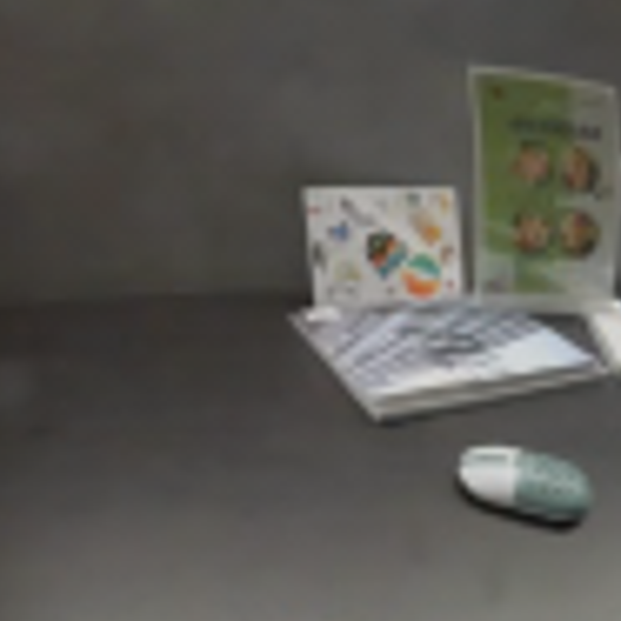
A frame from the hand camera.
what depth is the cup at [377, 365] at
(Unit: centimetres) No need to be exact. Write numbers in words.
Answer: Not found.
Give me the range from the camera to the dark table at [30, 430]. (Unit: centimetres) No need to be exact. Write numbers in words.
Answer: Forty-seven centimetres.
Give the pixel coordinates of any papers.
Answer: [464, 343]
